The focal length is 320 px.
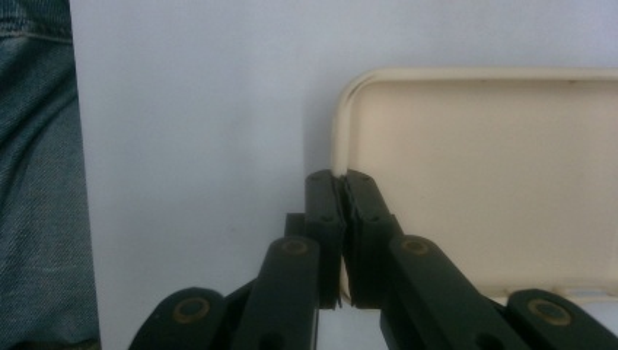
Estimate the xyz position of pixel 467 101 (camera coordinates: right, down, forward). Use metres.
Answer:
(0.055, -0.025, 0.110)

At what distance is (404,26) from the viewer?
0.126 metres

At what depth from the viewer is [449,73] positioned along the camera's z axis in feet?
0.320

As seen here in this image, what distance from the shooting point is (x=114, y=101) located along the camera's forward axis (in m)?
0.123

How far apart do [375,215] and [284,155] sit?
0.061 m

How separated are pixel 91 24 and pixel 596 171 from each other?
20.0 cm

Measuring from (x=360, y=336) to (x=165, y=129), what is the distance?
11.9 cm

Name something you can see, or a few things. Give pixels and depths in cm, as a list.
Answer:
- case [497, 181]: 11.7 cm

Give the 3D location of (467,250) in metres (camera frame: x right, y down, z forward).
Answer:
(0.061, 0.029, 0.122)

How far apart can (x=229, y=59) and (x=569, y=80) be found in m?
0.124

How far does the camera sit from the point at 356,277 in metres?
0.077

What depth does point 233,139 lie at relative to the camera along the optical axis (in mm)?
128

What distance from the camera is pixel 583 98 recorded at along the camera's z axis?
11.1 cm

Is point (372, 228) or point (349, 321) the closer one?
point (372, 228)

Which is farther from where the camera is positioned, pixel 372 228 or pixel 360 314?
pixel 360 314

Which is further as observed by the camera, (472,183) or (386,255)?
(472,183)

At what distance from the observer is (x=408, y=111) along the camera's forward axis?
0.110 m

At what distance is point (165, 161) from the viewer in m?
0.126
